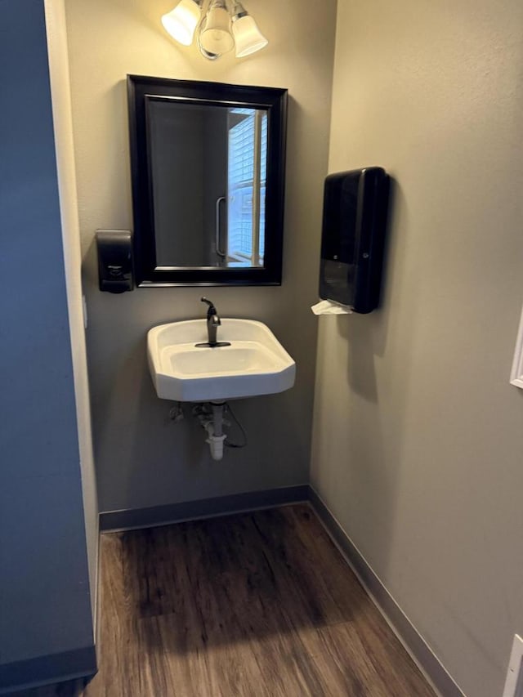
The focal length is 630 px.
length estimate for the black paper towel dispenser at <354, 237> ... 0.45 meters
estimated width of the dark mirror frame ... 0.54 meters
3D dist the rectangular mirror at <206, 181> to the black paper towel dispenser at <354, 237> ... 0.62 meters
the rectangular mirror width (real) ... 0.54 meters
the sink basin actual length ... 0.52 meters
